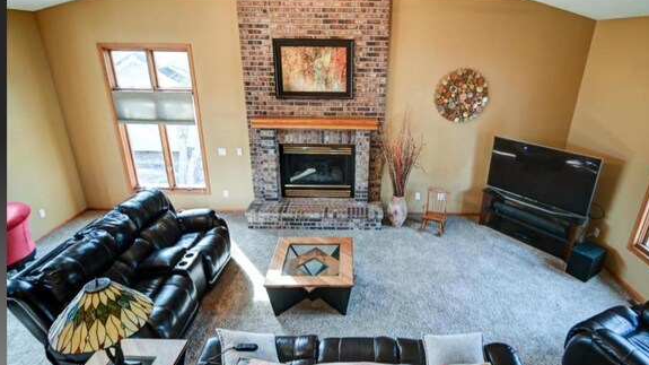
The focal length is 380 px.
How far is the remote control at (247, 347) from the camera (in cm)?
236.7
